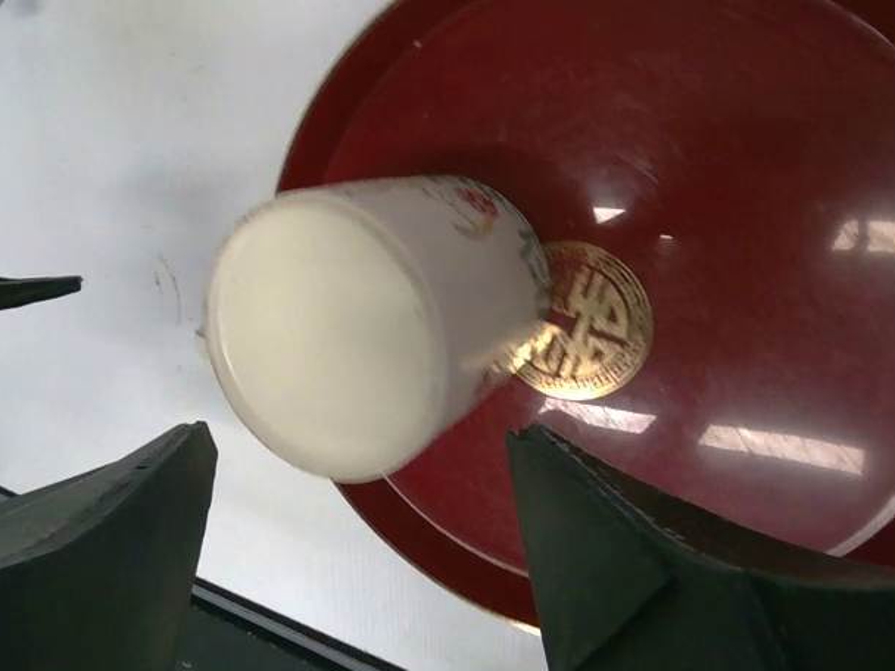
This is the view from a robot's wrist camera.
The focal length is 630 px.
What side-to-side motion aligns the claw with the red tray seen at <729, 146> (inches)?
right by 5.4 inches
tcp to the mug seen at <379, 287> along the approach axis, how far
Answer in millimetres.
60 millimetres
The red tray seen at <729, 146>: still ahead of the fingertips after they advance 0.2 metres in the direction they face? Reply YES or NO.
NO
